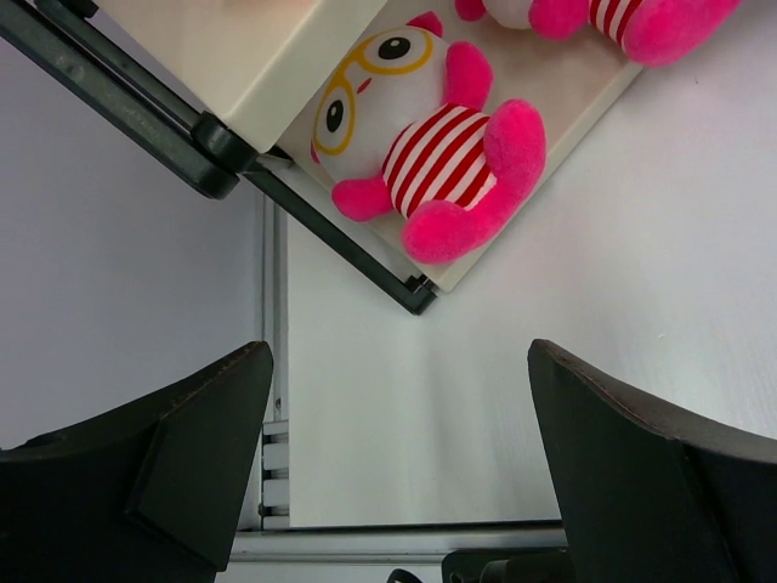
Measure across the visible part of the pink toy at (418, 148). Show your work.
Real size ≈ 12.8 cm
Edges: (361, 220), (487, 64)
Apparent size = √((487 − 361)² + (220 − 64)²) = 201 px
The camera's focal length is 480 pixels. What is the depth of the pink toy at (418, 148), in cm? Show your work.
Distance = focal length × real size ÷ apparent size = 480 × 12.8 ÷ 201 = 30.6 cm
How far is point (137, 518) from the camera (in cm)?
7.5
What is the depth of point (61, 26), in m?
0.177
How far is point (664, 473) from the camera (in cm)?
7.2
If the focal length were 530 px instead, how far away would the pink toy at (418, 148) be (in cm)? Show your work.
Distance = focal length × real size ÷ apparent size = 530 × 12.8 ÷ 201 = 33.8 cm
